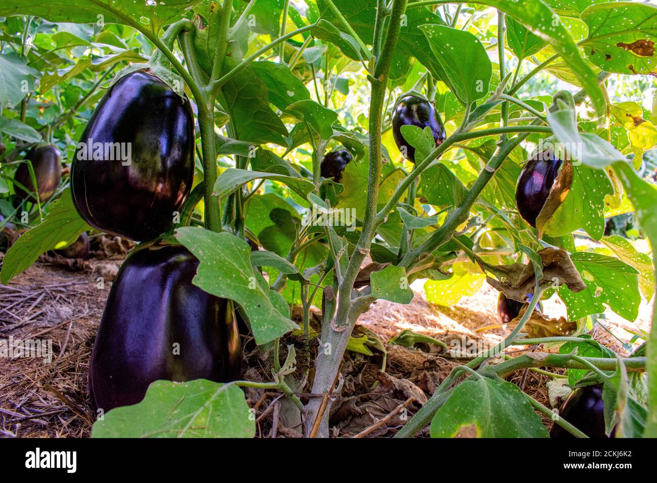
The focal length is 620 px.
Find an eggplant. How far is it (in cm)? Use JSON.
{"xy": [135, 159], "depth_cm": 68.1}
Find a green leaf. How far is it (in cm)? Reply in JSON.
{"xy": [181, 413], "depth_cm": 53.7}
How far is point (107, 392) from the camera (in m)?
0.659
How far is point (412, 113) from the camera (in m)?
0.878
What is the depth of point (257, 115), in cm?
82.4
